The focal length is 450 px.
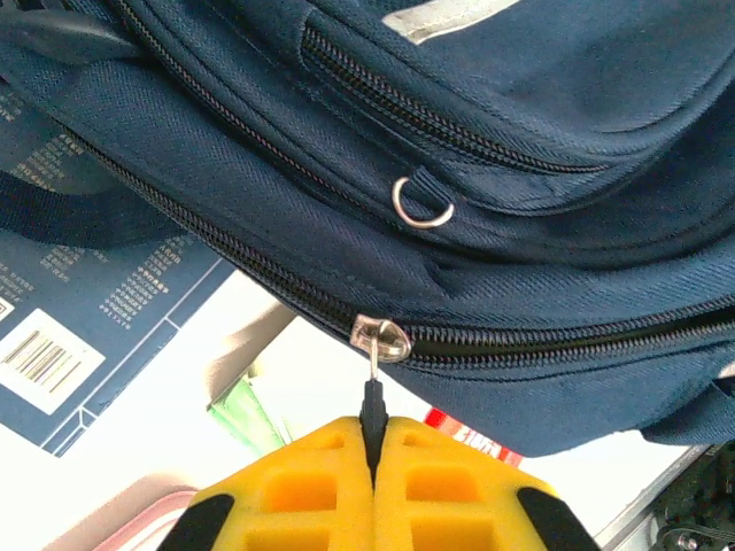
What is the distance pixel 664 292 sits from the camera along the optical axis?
0.326ft

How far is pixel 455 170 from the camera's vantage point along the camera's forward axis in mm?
92

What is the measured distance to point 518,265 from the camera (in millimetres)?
99

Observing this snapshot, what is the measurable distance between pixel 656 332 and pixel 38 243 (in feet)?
0.728

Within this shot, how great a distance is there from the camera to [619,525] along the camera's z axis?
1.094 feet

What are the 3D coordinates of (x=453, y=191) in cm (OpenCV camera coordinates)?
(1.8, -1.7, 9.4)

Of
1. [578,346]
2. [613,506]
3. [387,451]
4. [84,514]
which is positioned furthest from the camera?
[613,506]

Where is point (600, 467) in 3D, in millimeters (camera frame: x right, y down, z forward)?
(170, 142, 329)

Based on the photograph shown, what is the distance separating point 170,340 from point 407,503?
0.179 metres

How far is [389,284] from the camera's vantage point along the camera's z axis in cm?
9.5

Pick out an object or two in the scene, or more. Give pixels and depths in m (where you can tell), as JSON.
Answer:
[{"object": "small metal D-ring", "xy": [423, 202]}, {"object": "silver slider", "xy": [381, 338], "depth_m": 0.093}, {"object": "navy booklet", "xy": [69, 333], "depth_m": 0.189}]

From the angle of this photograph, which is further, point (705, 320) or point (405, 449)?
point (705, 320)

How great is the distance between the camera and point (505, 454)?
0.288 metres

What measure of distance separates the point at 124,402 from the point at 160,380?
1.7 cm

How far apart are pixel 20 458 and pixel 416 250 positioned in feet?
0.637

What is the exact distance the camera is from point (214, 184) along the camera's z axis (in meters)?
0.096

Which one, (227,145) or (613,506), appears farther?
(613,506)

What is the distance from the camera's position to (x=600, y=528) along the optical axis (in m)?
0.324
